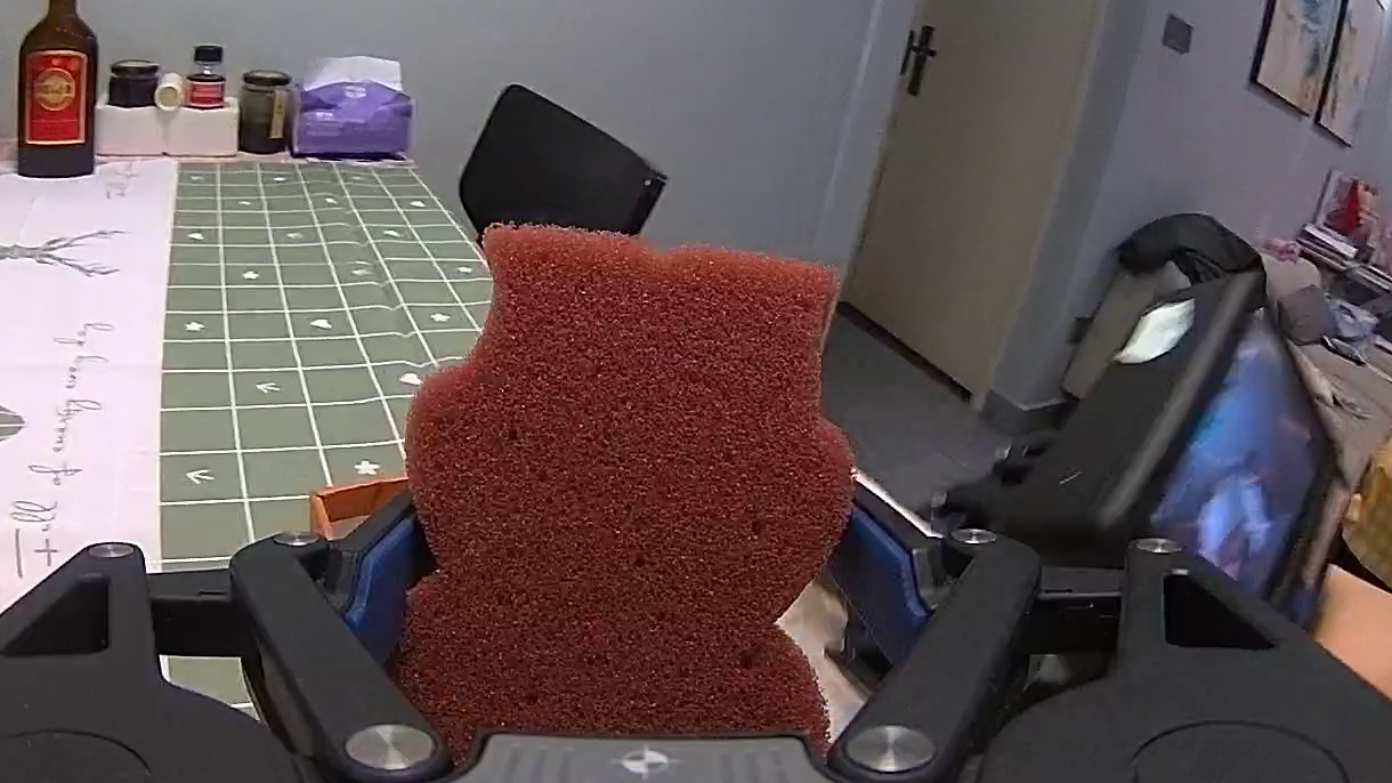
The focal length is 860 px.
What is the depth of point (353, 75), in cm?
104.8
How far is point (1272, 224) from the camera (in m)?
2.840
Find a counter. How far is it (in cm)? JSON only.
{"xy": [296, 312], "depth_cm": 59.2}
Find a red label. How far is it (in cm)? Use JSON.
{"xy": [58, 70], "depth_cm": 72.5}
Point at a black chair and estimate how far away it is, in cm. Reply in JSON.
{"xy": [565, 172], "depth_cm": 87.1}
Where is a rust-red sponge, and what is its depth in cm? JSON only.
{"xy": [626, 482], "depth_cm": 10.8}
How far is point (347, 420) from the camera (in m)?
0.477
